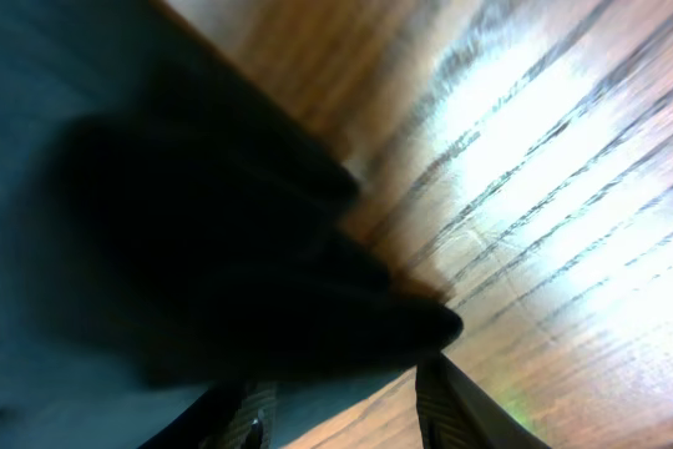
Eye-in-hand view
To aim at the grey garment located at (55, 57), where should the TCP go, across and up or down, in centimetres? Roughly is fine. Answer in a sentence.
Shift 4 cm to the left and 7 cm up.

